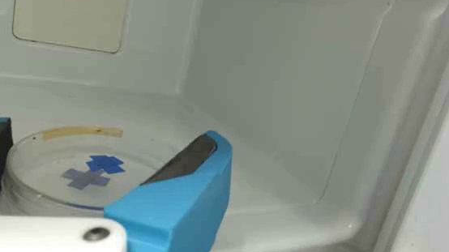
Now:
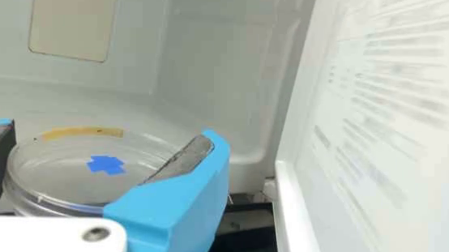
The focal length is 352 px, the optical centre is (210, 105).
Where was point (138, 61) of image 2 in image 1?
[160, 50]
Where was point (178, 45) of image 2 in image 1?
[215, 31]
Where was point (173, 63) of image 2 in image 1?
[206, 55]
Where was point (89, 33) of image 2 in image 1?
[95, 13]
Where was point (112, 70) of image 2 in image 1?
[126, 63]
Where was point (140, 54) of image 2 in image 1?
[163, 41]
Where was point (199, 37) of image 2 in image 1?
[246, 21]
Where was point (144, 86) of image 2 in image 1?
[168, 83]
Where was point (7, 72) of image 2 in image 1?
out of view
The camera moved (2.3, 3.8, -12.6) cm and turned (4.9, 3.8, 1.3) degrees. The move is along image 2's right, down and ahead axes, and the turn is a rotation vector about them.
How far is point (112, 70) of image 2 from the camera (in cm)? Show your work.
Same point in image 1: (126, 63)
Lens distortion: small
With the camera's turn undone = (126, 63) rotated by (-4.9, -3.8, -1.3) degrees = (101, 95)
Shift in y = 95 - 70 = 25 px
Pixels from centre = 95 - 105 = -10 px
Depth = (focal length * move down - pixels from centre * move ahead) / shift = (352 * 3.8 - (-10) * (-12.6)) / 25 = (1337.6 - 126) / 25 = 1211.6 / 25 = 48.5 cm
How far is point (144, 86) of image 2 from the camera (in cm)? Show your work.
Same point in image 1: (168, 83)
Lens distortion: small
With the camera's turn undone = (168, 83) rotated by (-4.9, -3.8, -1.3) degrees = (144, 114)
Shift in y = 114 - 86 = 28 px
Pixels from centre = 114 - 105 = 9 px
Depth = (focal length * move down - pixels from centre * move ahead) / shift = (352 * 3.8 - 9 * (-12.6)) / 28 = (1337.6 - (-113.4)) / 28 = 1451 / 28 = 51.8 cm
